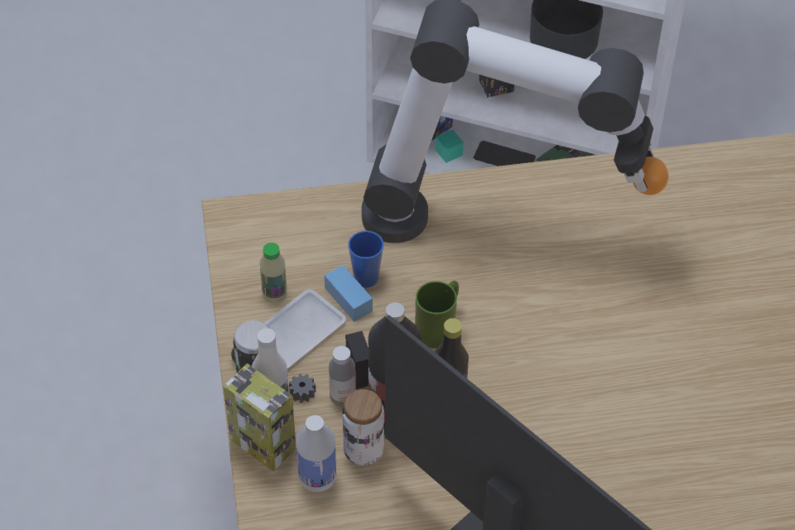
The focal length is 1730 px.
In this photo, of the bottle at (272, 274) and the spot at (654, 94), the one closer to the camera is the bottle at (272, 274).
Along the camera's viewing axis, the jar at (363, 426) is 289 cm out.
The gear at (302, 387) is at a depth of 306 cm.
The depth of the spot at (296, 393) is 305 cm.
